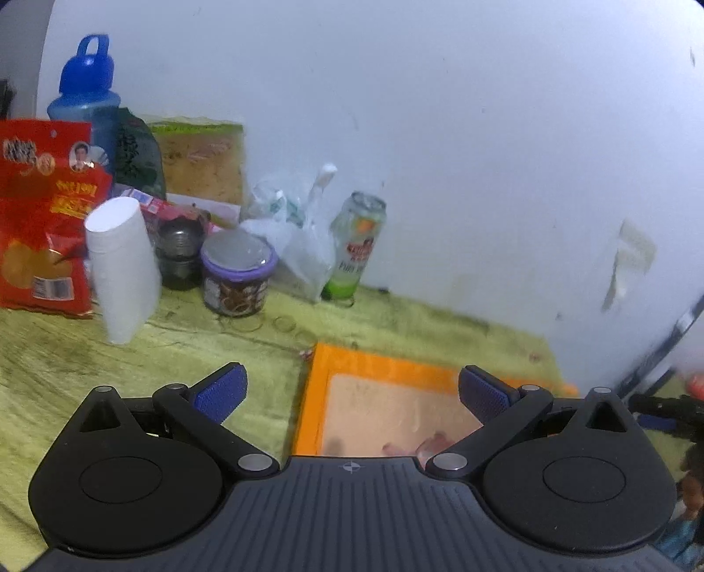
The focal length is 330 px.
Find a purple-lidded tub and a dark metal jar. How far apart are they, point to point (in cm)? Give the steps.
Purple-lidded tub: pixel (238, 275), depth ≈ 38.0 cm
Dark metal jar: pixel (178, 251), depth ≈ 38.6 cm
Gap across the image ≈ 9.4 cm
Depth gap = 38.6 - 38.0 = 0.6 cm
Total distance = √(gap across the image² + depth gap²) = √(9.4² + 0.6²) = 9.4 cm
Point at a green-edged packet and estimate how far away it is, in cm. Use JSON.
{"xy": [203, 163], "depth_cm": 45.1}
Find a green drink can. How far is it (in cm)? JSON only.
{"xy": [357, 247], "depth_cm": 46.8}
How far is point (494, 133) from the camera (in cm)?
42.4
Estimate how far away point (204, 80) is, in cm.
37.3
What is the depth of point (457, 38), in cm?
34.4
